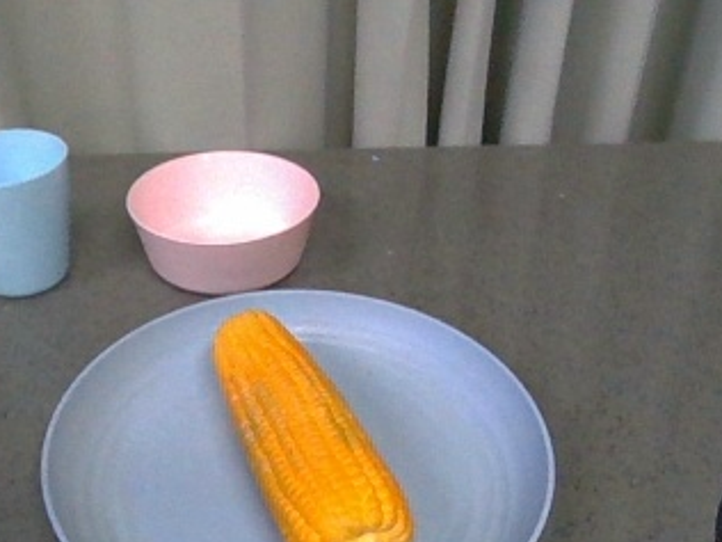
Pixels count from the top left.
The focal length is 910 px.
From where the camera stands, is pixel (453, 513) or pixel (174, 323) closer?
Pixel (453, 513)
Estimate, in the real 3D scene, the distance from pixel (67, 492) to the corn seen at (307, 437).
Around 105 mm
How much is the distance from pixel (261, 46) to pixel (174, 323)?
Around 287 mm
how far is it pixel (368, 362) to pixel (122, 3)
Around 361 mm
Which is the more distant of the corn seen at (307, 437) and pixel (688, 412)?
Pixel (688, 412)
